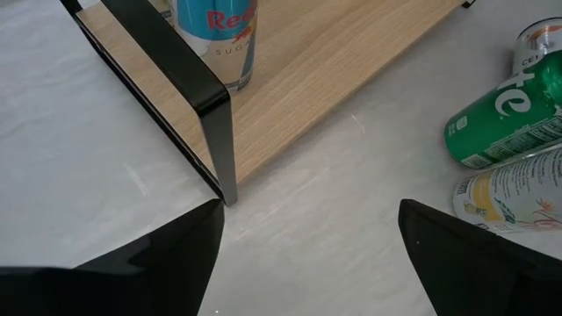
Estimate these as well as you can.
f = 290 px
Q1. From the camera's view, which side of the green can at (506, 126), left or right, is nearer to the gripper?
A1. Left.

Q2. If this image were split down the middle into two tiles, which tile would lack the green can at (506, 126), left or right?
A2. Left.

